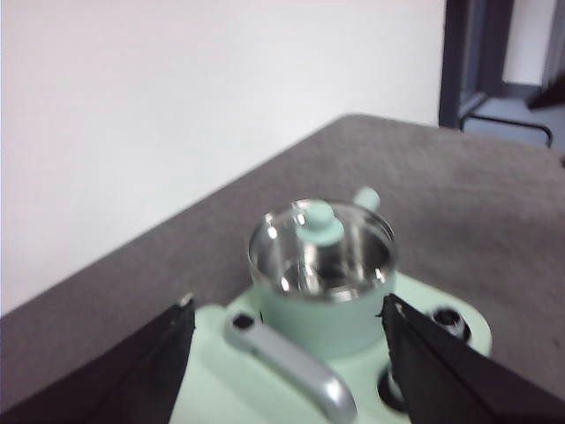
Using depth, how far is point (299,22) from point (62,162)? (Unit: m) -> 0.573 m
Estimate the true distance between point (463,215) and point (102,31). (Unit: m) -> 0.634 m
What's the camera depth reading for point (198,169)? (Unit: m) -> 0.795 m
Find the real distance, not the image one, between point (198,169) and point (442,369). (Unit: m) -> 0.753 m
For this image, determine the depth of point (62,162). (Unit: m) -> 0.602 m
depth from camera for point (442,369)
(Unit: m) -> 0.082 m
